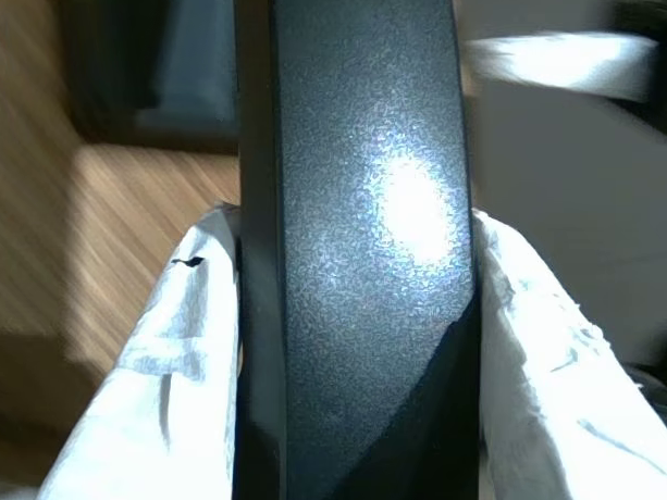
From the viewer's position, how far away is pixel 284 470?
87mm

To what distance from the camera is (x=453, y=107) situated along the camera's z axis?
0.330ft

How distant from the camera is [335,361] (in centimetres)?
9.0

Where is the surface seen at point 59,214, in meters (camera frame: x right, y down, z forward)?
(-0.092, -0.012, 0.229)

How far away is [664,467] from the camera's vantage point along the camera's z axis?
69 millimetres

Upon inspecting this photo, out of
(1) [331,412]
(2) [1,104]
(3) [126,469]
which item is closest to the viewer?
(3) [126,469]

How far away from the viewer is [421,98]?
0.326 feet

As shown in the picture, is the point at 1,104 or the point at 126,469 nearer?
the point at 126,469

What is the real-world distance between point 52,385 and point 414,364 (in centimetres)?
16.6

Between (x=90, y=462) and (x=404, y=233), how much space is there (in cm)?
4.9

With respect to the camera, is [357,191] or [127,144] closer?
[357,191]

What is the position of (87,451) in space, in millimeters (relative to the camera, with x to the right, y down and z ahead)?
(-24, 20, 67)

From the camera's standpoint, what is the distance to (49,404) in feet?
0.717

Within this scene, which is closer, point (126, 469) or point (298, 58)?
point (126, 469)

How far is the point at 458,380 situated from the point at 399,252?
18 mm

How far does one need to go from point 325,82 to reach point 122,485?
5.8 centimetres

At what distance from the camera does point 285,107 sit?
9.4 cm

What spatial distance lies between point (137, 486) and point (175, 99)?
19.9 cm

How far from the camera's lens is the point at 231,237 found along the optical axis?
9.9 cm

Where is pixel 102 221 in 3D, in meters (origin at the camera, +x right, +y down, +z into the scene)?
(-0.081, -0.010, 0.241)

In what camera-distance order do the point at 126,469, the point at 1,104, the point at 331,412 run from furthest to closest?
the point at 1,104
the point at 331,412
the point at 126,469

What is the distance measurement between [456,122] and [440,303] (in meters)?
0.026

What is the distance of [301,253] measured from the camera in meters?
0.091
